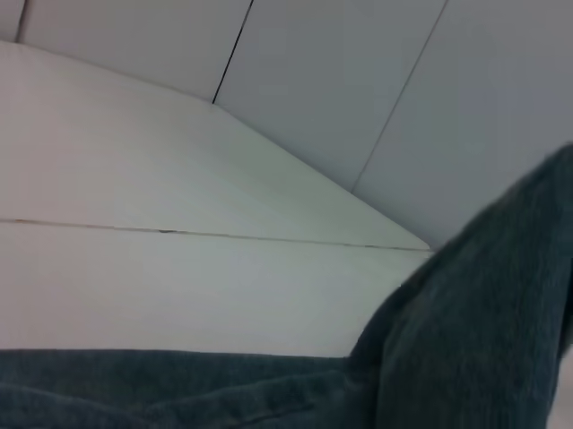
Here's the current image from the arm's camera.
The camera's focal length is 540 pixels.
the surface at (x=87, y=63) farther than the surface at (x=81, y=371) by: 25.8 inches.
the surface at (x=66, y=65) farther than the surface at (x=70, y=244) by: 19.0 inches.
the surface at (x=273, y=87) farther than the surface at (x=553, y=28) by: 12.3 inches.
sensor-to-surface at (x=527, y=150) distance: 28.7 inches.
distance from the surface at (x=70, y=244) to the surface at (x=87, y=63): 25.4 inches.
spatial distance the surface at (x=527, y=150) to the surface at (x=273, y=87): 18.8 inches.
Euclidean distance the surface at (x=81, y=371) to the surface at (x=66, y=65): 27.4 inches.
